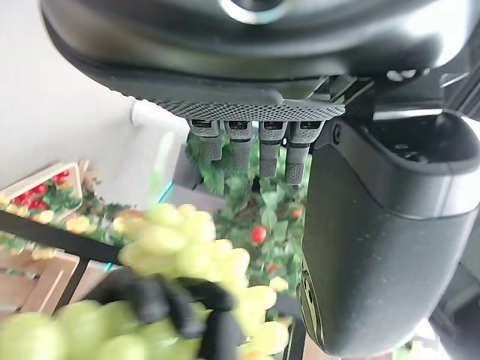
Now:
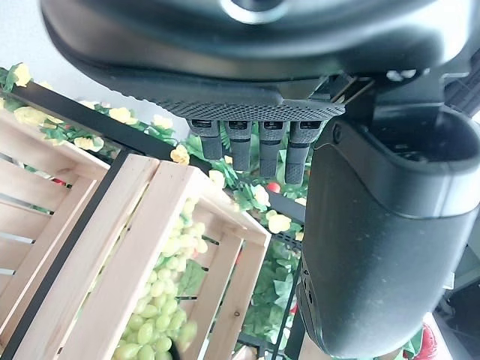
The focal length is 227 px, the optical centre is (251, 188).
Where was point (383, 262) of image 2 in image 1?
on the gripper
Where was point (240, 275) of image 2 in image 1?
hidden
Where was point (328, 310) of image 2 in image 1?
on the gripper
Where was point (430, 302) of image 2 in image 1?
on the gripper
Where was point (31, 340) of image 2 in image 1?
out of view
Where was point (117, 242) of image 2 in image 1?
out of view
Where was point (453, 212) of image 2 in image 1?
on the gripper
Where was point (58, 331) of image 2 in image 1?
out of view
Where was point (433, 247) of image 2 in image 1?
on the gripper
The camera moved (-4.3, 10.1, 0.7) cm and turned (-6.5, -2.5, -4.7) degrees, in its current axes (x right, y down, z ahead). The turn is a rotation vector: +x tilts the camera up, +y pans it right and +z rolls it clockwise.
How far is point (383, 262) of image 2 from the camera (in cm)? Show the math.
Match in image 1: it moves with the camera, so can't triangulate
Depth ≈ 6.1 cm
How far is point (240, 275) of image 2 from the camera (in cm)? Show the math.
Match in image 1: hidden, so can't triangulate
Depth ≈ 67.3 cm
